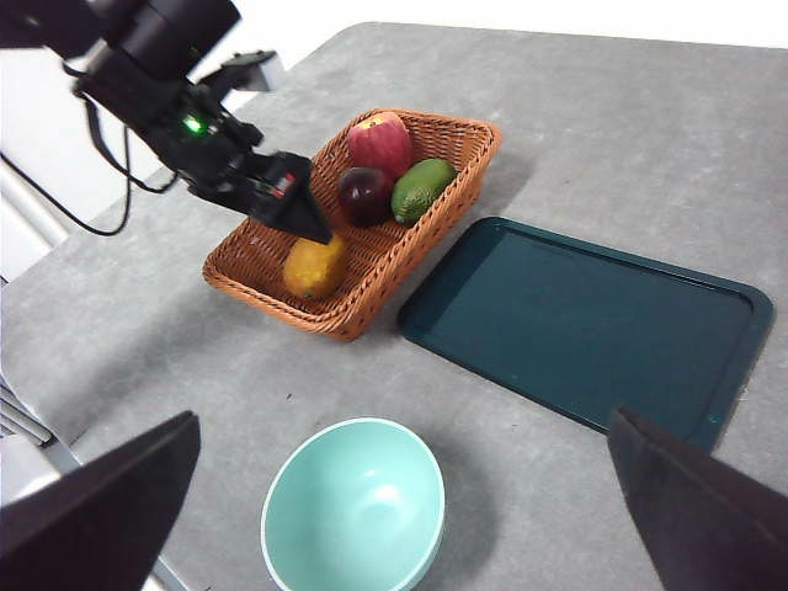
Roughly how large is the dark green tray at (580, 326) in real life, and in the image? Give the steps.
True size ≈ 27.1 cm
Edges: (416, 288), (748, 379)
Size in the image = √((748 − 416)² + (379 − 288)²) = 344 px
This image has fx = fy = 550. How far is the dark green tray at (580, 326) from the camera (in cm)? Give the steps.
Distance = focal length × true size / size in the image = 550 × 27.1 / 344 = 43.3 cm
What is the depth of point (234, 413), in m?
0.489
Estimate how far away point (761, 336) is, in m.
0.402
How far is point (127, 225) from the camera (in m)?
0.741
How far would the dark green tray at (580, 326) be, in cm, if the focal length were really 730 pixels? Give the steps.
Distance = focal length × true size / size in the image = 730 × 27.1 / 344 = 57.5 cm
